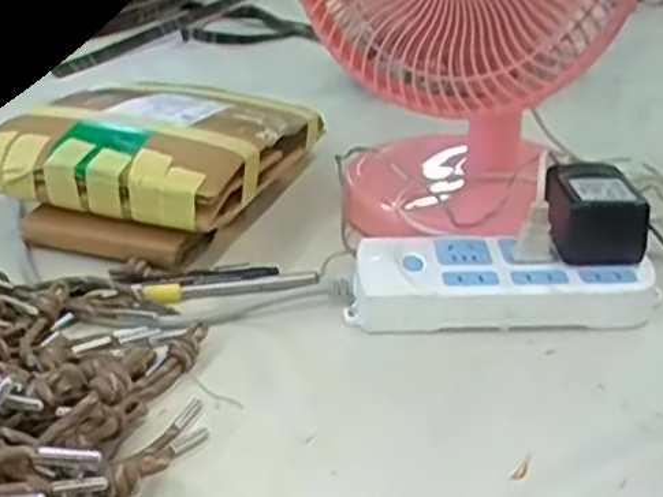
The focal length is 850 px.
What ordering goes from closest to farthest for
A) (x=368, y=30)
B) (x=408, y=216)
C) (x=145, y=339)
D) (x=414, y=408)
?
(x=414, y=408)
(x=145, y=339)
(x=368, y=30)
(x=408, y=216)

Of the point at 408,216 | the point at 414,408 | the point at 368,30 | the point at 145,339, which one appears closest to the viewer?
the point at 414,408

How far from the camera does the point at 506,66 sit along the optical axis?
553 mm

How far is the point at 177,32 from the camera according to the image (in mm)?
1079

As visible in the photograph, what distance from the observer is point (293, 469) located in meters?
0.413

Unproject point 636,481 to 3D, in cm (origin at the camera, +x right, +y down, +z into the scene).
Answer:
(14.4, 11.0, 39.7)

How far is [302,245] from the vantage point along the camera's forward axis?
61.3cm

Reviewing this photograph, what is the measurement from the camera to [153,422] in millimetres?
444

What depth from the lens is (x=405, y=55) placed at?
0.565 meters

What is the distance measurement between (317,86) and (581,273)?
517 mm

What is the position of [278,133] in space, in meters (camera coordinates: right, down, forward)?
(-0.040, -0.087, 0.635)

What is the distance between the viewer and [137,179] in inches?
21.82

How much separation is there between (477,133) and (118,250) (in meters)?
0.296

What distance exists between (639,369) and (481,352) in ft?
0.288

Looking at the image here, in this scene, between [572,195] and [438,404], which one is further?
[572,195]

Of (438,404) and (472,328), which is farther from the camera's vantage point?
(472,328)

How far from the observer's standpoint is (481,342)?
19.90 inches

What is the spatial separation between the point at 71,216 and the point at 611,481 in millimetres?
390

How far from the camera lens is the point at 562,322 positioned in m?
0.509

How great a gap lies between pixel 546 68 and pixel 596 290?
145 millimetres

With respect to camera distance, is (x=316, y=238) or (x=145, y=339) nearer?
(x=145, y=339)

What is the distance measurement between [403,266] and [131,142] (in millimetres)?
206

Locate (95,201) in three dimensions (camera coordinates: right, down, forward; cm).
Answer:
(-15.8, -3.1, 56.7)
